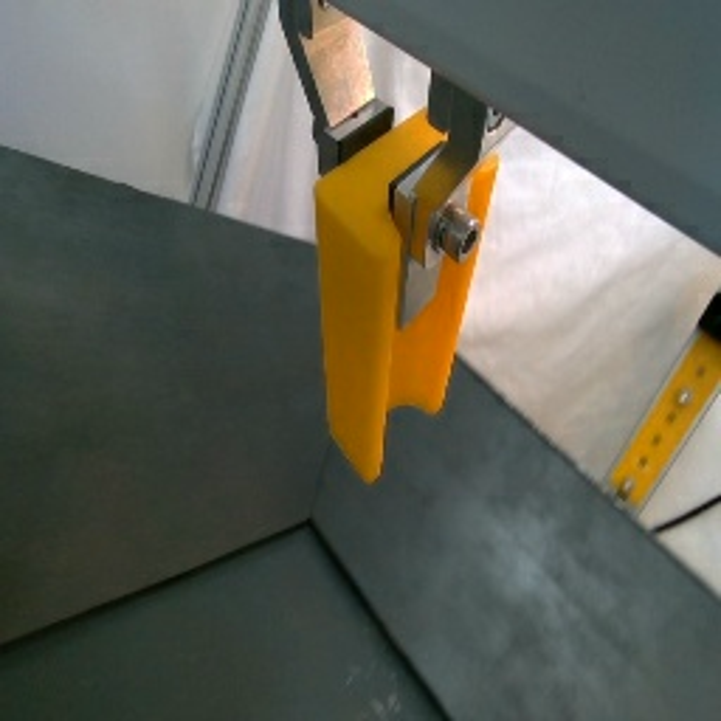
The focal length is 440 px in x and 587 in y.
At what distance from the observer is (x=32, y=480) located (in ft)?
0.796

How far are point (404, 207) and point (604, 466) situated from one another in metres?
0.445

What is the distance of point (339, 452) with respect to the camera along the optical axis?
0.438 m

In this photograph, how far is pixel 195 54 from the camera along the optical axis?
76.3 cm

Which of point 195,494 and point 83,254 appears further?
point 195,494

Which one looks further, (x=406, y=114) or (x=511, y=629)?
(x=406, y=114)

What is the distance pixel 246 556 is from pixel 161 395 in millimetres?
121

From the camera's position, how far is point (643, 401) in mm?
450

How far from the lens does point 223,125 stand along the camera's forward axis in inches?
31.04

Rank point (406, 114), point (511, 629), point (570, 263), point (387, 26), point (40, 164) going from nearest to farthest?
point (387, 26) → point (40, 164) → point (511, 629) → point (570, 263) → point (406, 114)

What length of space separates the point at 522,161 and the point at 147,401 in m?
0.456

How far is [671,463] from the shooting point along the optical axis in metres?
0.410

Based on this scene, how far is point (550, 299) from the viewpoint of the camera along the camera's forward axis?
1.589ft

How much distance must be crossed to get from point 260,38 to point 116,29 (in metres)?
0.224

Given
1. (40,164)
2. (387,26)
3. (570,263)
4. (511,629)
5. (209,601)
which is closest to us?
(387,26)

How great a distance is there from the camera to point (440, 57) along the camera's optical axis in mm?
78

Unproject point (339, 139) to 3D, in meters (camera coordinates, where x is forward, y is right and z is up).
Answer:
(0.122, -0.004, 0.046)

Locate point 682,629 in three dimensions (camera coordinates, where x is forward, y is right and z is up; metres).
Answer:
(0.337, 0.255, -0.154)

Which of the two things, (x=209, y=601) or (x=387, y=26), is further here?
(x=209, y=601)

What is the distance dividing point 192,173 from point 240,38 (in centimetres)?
20.2

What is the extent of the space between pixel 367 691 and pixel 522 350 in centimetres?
31.8

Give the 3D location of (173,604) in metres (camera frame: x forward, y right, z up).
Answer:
(0.296, -0.121, -0.122)

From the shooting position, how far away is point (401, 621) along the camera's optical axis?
36.1 cm
